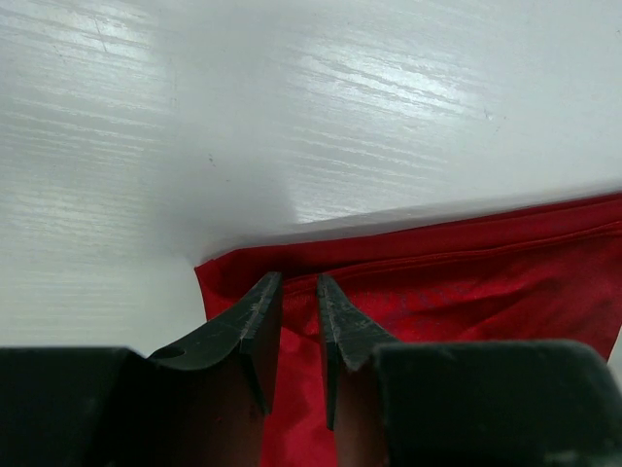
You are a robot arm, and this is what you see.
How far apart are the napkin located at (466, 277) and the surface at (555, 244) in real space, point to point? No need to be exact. 5 centimetres
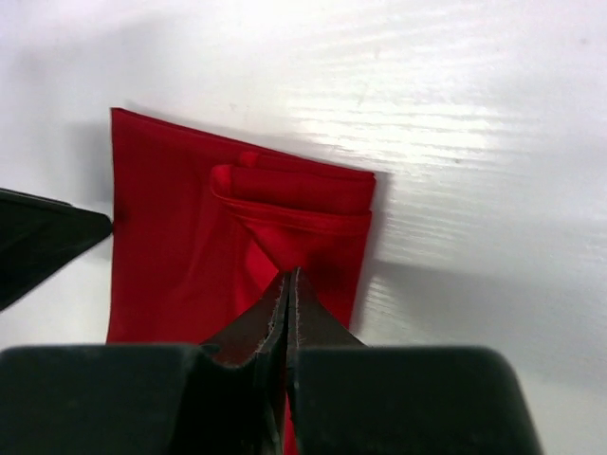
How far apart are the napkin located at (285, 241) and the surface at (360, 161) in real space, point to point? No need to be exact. 5 centimetres
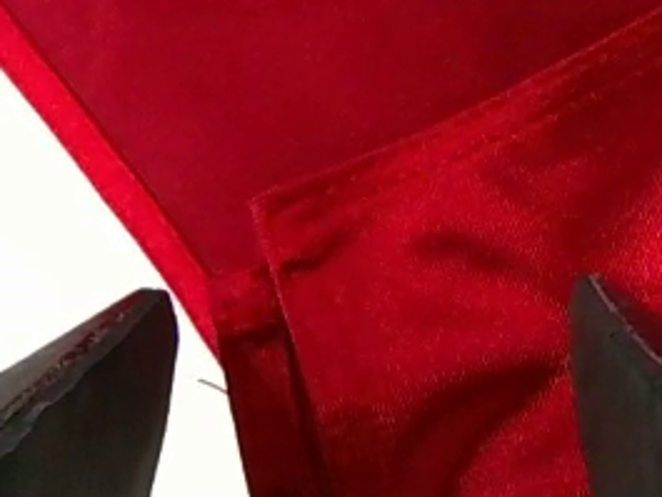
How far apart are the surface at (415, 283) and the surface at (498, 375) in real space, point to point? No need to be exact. 2 centimetres
